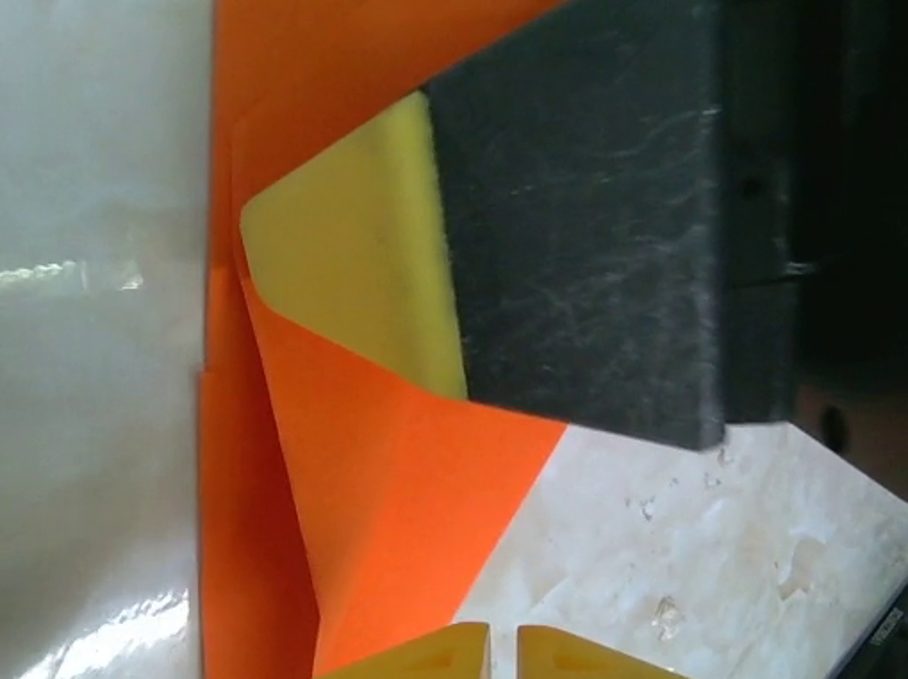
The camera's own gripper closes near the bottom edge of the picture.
Measure how far the orange sheet seen at (x=359, y=494) is from the gripper's fingertips.
A) 3.6 cm B) 1.8 cm C) 5.1 cm D) 2.5 cm
Answer:
C
